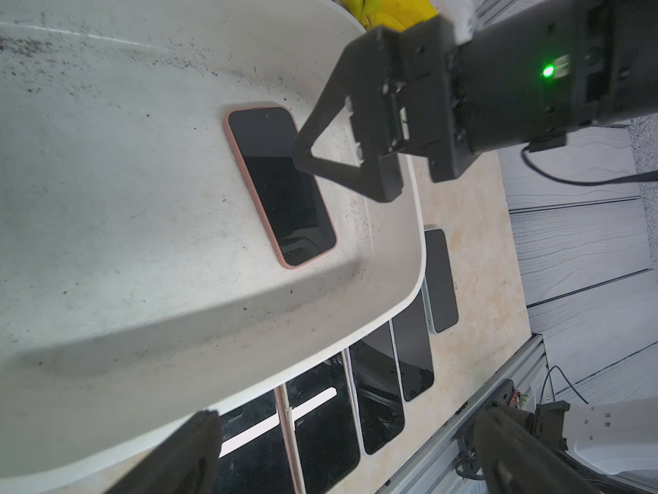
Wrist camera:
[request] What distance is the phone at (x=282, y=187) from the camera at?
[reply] 11.0 inches
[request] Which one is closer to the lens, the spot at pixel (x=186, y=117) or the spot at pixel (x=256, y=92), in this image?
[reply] the spot at pixel (x=186, y=117)
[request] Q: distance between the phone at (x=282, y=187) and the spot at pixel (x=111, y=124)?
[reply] 5.4 inches
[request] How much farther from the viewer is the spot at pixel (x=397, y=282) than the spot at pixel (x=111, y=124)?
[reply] 3.3 inches
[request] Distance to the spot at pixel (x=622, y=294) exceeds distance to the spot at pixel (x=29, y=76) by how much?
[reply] 13.6 inches
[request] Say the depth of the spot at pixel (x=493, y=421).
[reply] 3.1 inches
